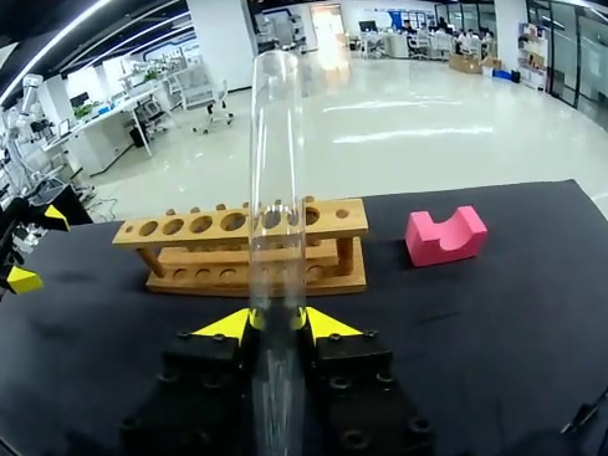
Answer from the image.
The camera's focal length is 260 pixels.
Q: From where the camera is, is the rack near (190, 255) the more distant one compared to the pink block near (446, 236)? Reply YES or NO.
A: YES
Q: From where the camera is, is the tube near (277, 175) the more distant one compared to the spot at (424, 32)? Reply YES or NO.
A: NO
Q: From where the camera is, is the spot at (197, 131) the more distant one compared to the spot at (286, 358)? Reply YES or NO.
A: YES
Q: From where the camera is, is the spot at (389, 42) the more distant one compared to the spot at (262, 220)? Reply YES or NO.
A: YES
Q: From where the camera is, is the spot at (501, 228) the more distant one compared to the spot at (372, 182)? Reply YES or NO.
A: NO
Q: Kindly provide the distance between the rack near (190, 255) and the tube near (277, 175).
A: approx 0.228 m
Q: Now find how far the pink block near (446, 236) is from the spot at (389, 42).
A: Just about 6.621 m.
